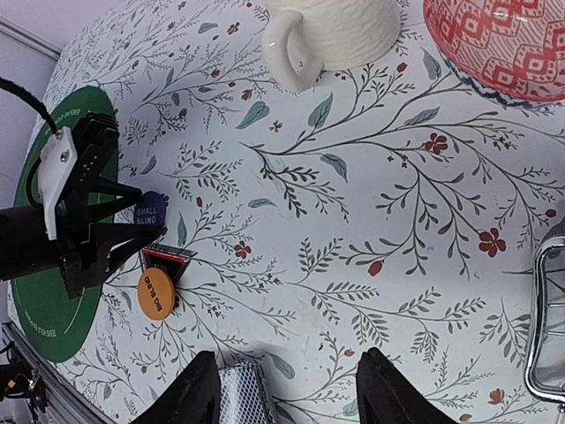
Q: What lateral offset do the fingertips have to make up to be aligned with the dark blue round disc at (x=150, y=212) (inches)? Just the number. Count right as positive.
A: -5.2
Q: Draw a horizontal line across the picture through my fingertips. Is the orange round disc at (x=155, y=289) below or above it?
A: above
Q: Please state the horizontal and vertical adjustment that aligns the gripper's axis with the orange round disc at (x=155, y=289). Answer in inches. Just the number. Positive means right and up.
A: [-4.5, -3.2]
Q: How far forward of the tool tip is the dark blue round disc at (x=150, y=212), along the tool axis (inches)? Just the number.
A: 7.4
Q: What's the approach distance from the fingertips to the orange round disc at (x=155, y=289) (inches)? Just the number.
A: 5.1
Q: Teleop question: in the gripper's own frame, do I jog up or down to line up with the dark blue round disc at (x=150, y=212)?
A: down
